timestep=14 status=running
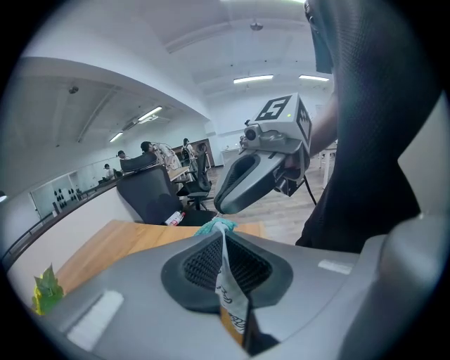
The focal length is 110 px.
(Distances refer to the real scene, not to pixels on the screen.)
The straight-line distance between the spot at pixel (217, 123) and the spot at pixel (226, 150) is 1.15 metres.
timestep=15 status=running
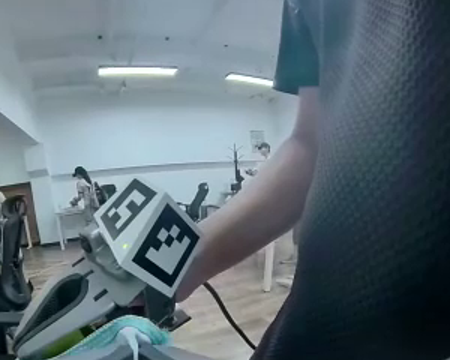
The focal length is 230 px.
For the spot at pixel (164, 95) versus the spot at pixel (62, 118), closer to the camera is the spot at pixel (62, 118).
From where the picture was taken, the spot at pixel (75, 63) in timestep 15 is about 2.94 metres away.
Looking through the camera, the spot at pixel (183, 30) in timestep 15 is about 3.14 metres away.
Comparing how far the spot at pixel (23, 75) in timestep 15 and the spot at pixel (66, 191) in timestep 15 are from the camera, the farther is the spot at pixel (66, 191) in timestep 15.
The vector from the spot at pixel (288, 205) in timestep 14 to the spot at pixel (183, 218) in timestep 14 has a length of 1.47 metres.
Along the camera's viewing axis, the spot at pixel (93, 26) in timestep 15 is 2.44 metres out.
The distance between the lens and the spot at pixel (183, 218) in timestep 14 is 1.00 metres.
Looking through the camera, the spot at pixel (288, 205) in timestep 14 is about 1.47 metres away.
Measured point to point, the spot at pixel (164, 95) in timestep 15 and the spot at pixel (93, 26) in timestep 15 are 1.96 metres apart.
